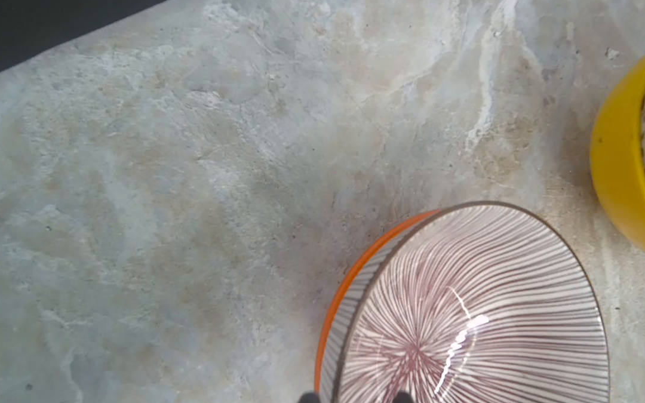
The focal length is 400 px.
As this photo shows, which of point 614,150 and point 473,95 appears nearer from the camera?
point 614,150

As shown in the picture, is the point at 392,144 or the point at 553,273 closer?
the point at 553,273

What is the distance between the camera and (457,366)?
0.543ft

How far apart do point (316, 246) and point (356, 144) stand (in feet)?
0.17

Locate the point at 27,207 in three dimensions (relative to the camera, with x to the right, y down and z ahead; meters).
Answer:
(-0.126, 0.002, 0.186)

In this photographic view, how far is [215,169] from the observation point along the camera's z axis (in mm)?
195

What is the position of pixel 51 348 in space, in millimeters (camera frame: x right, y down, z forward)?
(-114, 57, 183)

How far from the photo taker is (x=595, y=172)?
0.626ft

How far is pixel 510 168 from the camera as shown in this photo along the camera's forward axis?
211mm

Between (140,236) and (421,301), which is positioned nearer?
(421,301)

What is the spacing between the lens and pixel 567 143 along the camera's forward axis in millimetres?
215

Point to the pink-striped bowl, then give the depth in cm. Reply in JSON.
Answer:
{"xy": [467, 350], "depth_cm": 16.5}

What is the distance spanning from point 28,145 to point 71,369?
0.303 ft

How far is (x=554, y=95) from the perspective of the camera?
216mm

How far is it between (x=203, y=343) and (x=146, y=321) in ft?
0.09

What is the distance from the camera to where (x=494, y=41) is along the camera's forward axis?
8.46 inches

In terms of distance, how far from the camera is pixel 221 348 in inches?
7.48
